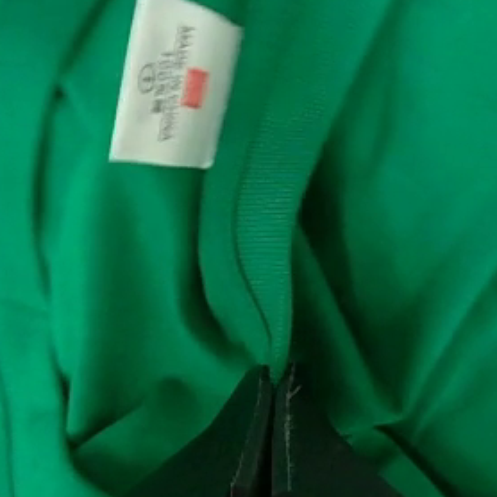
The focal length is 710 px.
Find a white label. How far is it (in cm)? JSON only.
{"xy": [181, 47], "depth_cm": 12.8}
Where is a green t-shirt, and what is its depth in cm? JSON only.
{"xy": [42, 310], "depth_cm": 18.5}
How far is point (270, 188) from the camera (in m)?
0.144
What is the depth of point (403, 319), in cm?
14.9
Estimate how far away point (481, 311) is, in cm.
14.1
